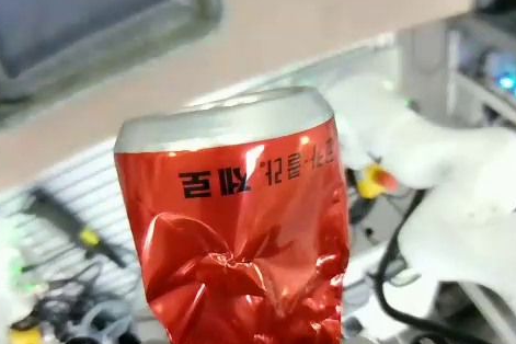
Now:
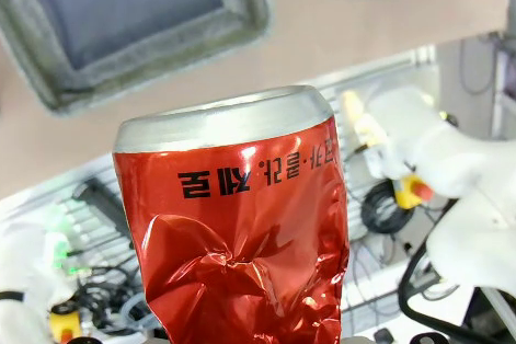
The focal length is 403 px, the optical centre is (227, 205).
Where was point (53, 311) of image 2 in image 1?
[13, 328]
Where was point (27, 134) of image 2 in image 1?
out of view
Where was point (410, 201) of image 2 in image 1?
[372, 190]
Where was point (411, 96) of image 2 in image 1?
[372, 84]
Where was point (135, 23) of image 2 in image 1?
[73, 22]
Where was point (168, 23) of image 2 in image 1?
[109, 20]
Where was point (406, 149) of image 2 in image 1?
[370, 140]
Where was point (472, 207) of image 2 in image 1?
[446, 200]
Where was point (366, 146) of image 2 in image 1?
hidden
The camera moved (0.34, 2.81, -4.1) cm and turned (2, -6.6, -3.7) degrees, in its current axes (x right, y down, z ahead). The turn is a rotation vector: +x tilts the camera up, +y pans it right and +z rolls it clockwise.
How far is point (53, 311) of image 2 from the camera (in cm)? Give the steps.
Same point in image 1: (13, 328)
Lens distortion: too large to triangulate
Estimated depth ≈ 92.3 cm
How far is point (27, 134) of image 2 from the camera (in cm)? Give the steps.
Same point in image 1: out of view, so can't triangulate
Estimated depth ≈ 51.2 cm
